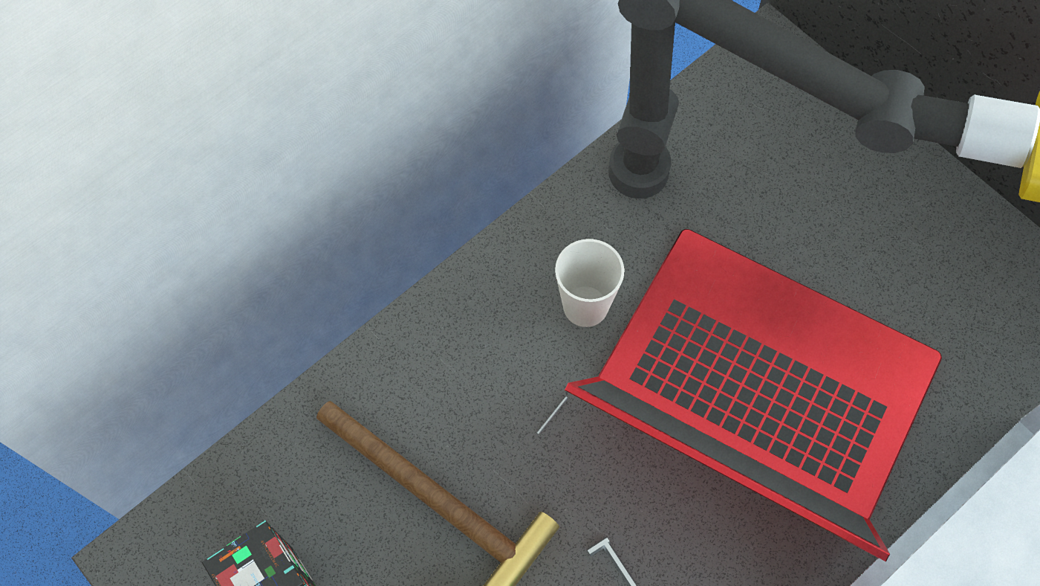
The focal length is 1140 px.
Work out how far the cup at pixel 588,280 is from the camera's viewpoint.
132 centimeters.
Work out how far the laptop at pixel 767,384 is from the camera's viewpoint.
128 centimeters.
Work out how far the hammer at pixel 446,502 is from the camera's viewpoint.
121 centimeters.
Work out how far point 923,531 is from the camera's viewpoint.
121 centimeters.
